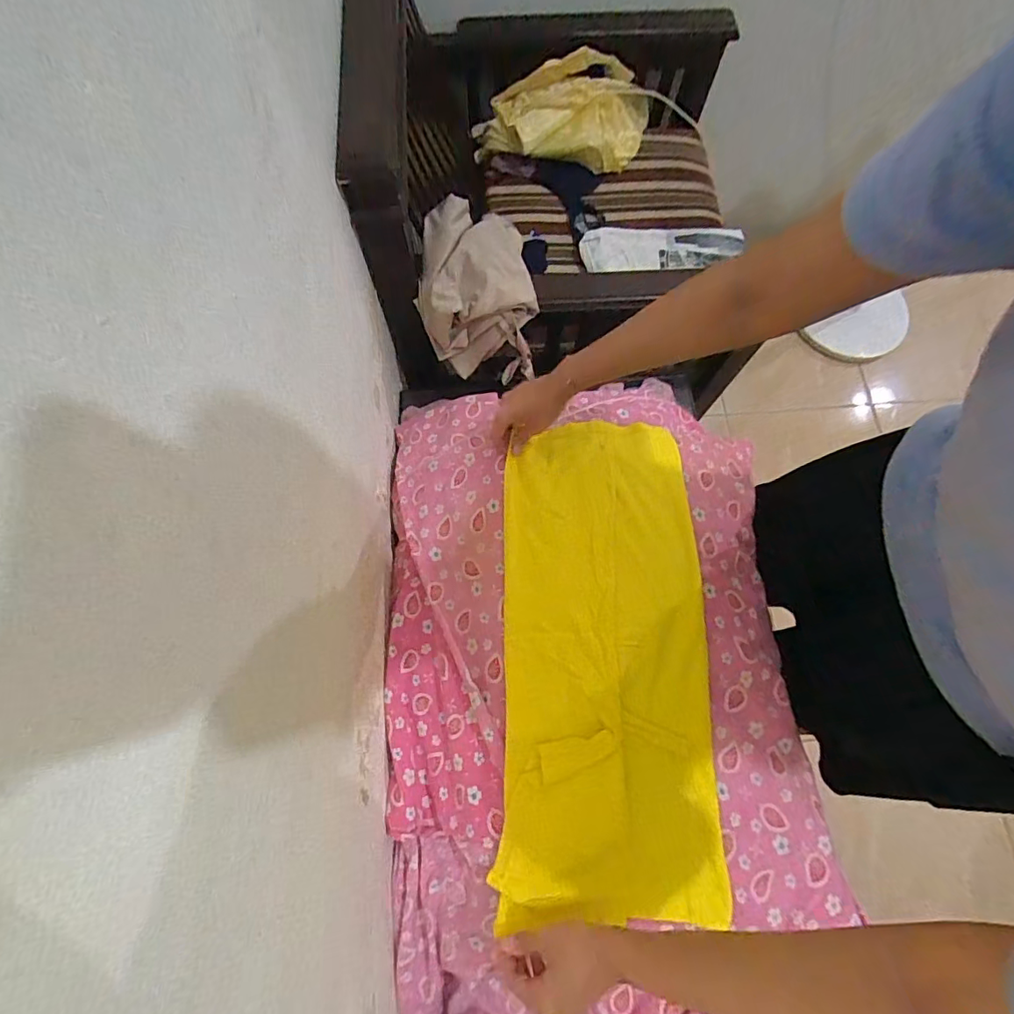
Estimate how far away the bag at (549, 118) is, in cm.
99.7
